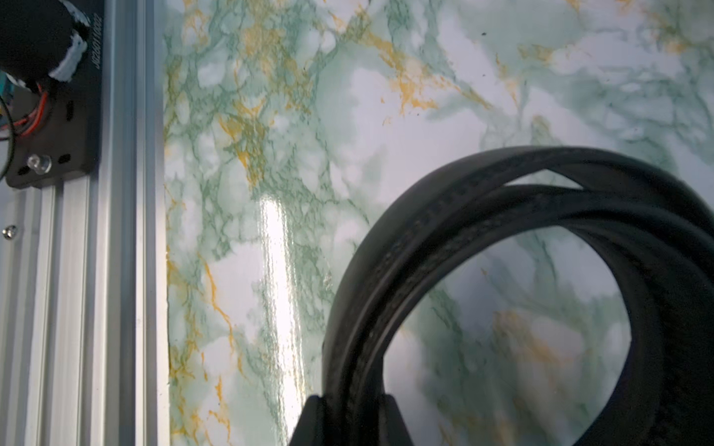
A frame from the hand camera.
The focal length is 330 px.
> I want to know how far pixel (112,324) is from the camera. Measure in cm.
19.3cm or so.
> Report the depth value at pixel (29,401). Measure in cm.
Depth: 19.1cm.
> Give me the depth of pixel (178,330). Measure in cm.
Estimated at 18.6cm.
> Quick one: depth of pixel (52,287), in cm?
Its depth is about 20.4cm.
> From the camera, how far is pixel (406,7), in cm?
About 21.0cm from the camera.
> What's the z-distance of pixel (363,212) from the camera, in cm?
Roughly 18.6cm from the viewpoint.
